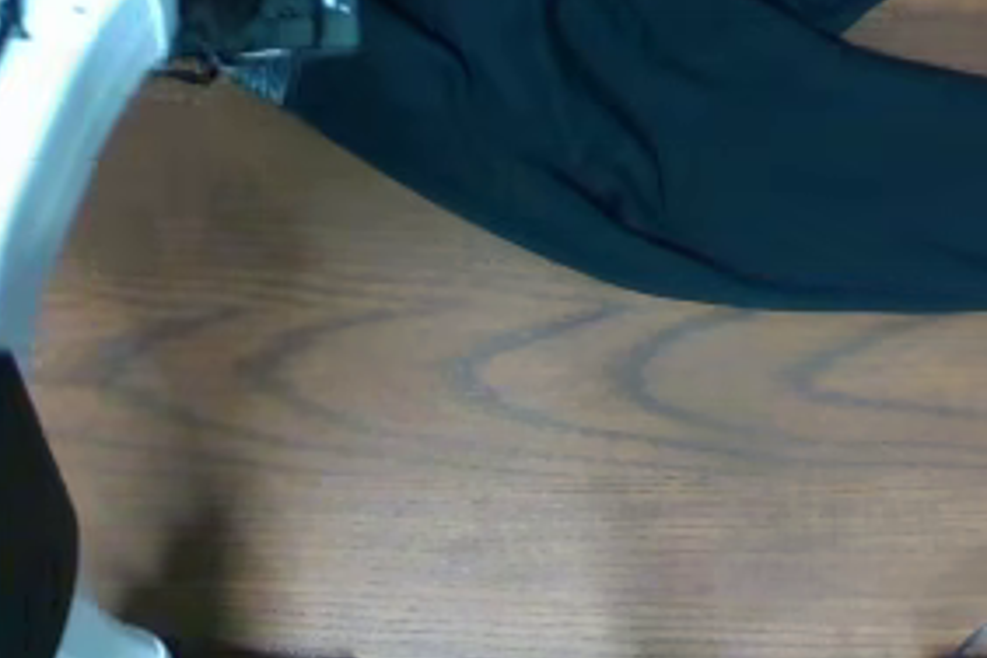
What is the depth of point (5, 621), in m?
0.45
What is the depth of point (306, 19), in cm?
75.3
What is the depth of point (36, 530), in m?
0.47
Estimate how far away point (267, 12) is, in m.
0.75
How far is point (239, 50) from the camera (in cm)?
75.2
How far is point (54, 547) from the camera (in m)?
0.49
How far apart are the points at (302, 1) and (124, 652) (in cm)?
29.7
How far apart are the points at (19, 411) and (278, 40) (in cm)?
32.9
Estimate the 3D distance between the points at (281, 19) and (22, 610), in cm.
34.6
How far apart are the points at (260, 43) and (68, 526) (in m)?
0.30
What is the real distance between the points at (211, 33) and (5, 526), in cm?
31.4
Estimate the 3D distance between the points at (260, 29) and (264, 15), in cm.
0.7
